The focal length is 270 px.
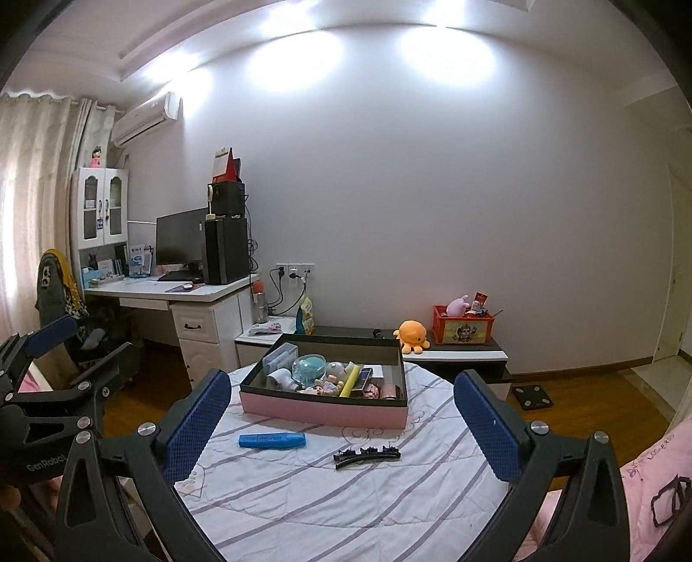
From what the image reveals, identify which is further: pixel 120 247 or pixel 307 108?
pixel 120 247

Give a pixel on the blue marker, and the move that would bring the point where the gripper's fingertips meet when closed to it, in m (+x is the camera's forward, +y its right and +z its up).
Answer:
(272, 440), offset (0.211, -0.101, -0.175)

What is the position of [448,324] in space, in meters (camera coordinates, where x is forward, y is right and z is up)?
(1.327, 0.570, -0.149)

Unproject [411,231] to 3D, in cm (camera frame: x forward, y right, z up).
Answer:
(144.8, 40.0, 37.0)

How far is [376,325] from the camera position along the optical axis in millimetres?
1615

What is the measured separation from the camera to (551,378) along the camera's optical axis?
1.47 metres

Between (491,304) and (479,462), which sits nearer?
(479,462)

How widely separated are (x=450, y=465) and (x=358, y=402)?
0.17 meters

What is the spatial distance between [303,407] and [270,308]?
135.7 cm

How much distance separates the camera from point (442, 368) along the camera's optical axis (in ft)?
4.01

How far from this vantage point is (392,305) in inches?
61.78

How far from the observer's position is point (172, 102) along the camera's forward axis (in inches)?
54.95

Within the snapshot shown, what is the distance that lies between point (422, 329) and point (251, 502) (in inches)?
46.84

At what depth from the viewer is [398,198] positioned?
55.73 inches

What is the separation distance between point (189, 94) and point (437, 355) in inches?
102.77

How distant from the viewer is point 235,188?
4.462 ft

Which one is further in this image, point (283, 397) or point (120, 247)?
point (120, 247)

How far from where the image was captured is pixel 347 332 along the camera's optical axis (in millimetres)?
1566
